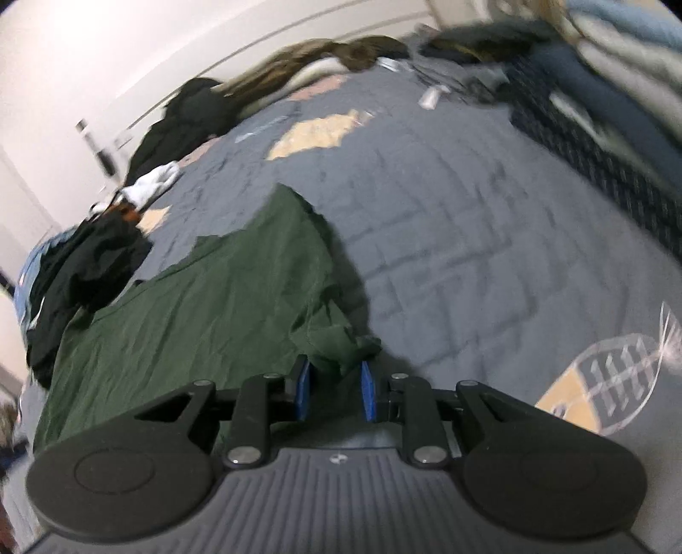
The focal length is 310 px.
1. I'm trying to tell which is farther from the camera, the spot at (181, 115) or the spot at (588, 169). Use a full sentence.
Looking at the spot at (181, 115) and the spot at (588, 169), the one further back is the spot at (181, 115).
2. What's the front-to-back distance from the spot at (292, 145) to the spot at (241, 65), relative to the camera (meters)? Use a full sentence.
Subtracting the depth of the spot at (292, 145) from that of the spot at (241, 65) gives 0.604 m.
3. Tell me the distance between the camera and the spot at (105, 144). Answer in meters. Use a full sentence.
The camera sees the spot at (105, 144) at a depth of 1.416 m.
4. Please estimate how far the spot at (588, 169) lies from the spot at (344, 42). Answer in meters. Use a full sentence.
Between the spot at (588, 169) and the spot at (344, 42), the distance is 1.451 m.
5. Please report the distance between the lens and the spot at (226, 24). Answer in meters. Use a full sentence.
The spot at (226, 24) sits 1.086 m from the camera.
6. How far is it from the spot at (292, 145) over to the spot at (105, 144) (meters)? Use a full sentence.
The direct distance between the spot at (292, 145) and the spot at (105, 144) works out to 1.632 m.
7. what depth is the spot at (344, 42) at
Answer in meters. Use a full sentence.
The depth of the spot at (344, 42) is 1.194 m.
